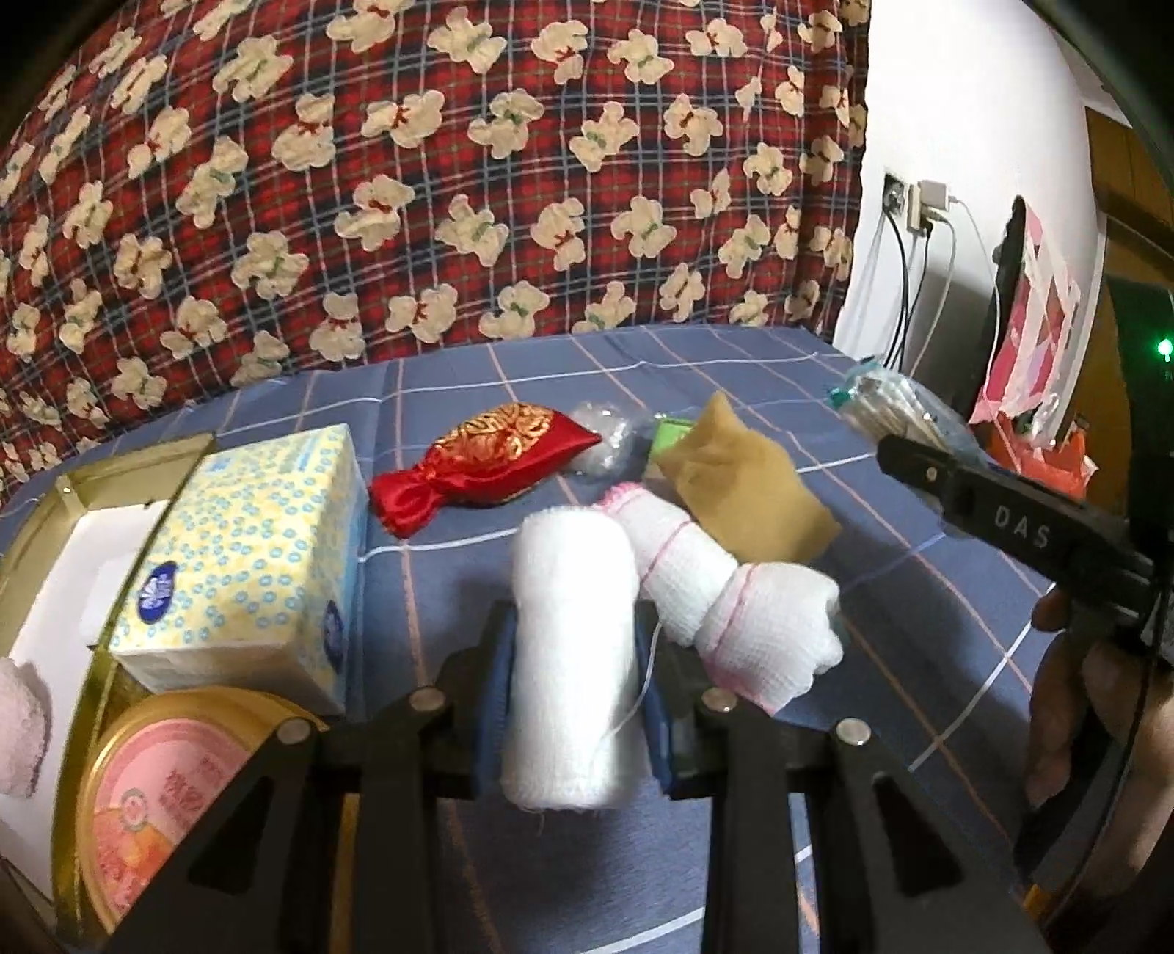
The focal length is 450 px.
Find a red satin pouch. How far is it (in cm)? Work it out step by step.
Pixel: (489, 459)
Opposite edges: (380, 520), (566, 416)
Apparent size = sqrt((566 - 380)^2 + (520 - 416)^2) = 213 px
Real size: about 11.0 cm
Depth = focal length * real size / apparent size = 450 * 11.0 / 213 = 23.2 cm
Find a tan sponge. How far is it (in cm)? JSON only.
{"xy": [742, 489], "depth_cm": 14.5}
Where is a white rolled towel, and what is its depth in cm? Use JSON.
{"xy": [569, 654], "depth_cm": 9.7}
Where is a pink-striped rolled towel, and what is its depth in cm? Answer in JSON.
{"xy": [723, 610], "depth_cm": 13.2}
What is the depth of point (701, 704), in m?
0.08
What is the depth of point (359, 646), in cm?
16.1
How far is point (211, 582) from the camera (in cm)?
11.5
